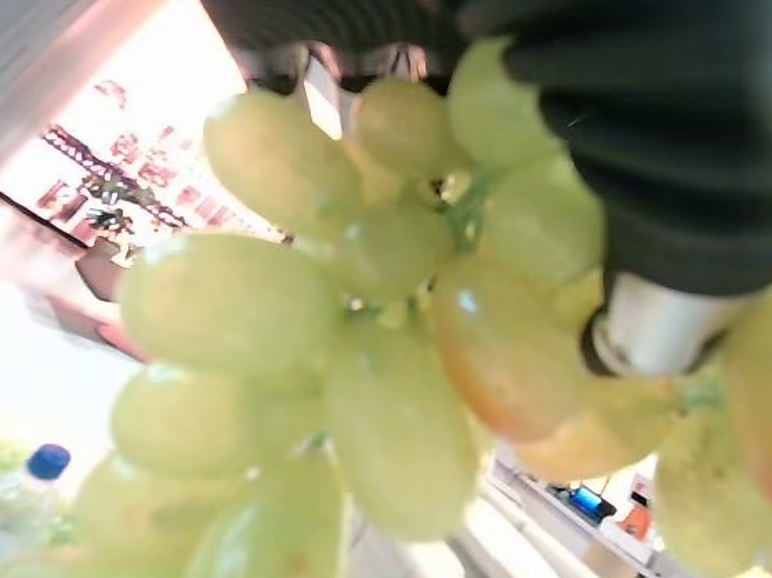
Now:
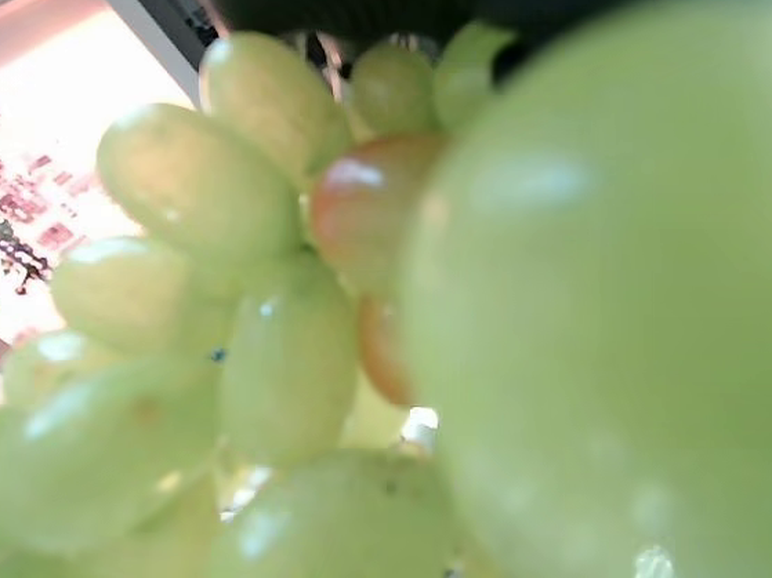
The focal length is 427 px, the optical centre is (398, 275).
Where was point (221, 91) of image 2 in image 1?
moved
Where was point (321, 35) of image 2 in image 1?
on the gripper
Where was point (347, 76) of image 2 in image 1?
on the gripper
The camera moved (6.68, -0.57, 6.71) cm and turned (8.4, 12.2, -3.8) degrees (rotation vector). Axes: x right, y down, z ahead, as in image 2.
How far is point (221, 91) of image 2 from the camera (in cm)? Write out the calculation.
Match in image 1: it moved, so can't triangulate
Estimated depth ≈ 7.2 cm
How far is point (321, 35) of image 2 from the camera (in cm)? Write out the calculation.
Match in image 1: it moves with the camera, so can't triangulate
Estimated depth ≈ 7.6 cm
